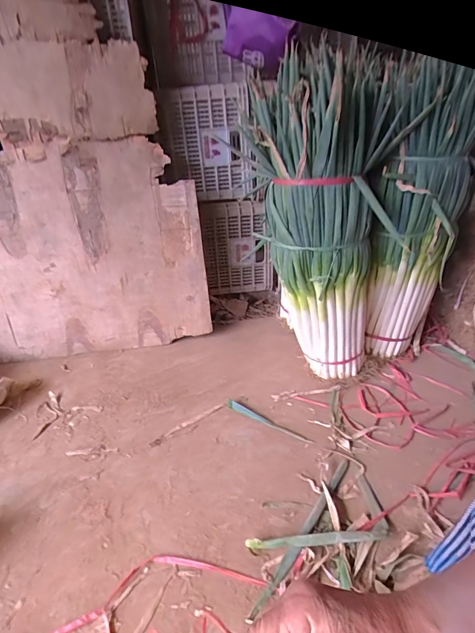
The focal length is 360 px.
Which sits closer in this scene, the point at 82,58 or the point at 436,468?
the point at 436,468

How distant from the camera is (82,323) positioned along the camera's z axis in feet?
4.58

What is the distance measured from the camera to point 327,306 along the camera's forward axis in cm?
104.8

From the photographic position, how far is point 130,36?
112.6 centimetres

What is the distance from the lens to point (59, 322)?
1.39m

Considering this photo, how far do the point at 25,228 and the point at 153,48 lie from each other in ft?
2.98

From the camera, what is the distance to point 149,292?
1363 mm

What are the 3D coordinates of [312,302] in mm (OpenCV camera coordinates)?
(219, -42, 1039)

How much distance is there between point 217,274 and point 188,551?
41.73 inches

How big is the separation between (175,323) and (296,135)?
81.5cm

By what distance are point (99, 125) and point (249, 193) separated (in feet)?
1.92

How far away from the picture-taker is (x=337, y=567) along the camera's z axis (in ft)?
2.32

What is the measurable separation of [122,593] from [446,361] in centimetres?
115.2

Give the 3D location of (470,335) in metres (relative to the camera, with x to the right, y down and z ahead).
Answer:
(0.795, 0.066, 1.213)

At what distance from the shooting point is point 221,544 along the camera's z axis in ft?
2.50

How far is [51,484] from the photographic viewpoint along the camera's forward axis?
3.014ft

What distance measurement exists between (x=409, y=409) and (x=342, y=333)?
29.0cm

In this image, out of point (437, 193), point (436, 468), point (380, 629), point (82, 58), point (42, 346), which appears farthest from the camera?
point (42, 346)

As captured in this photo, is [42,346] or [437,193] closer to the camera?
[437,193]

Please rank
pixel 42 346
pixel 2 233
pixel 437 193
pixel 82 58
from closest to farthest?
1. pixel 437 193
2. pixel 82 58
3. pixel 2 233
4. pixel 42 346

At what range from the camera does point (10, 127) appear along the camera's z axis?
1130 mm

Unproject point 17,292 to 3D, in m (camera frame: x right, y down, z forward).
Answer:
(-0.825, -0.090, 1.335)

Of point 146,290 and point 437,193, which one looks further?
point 146,290
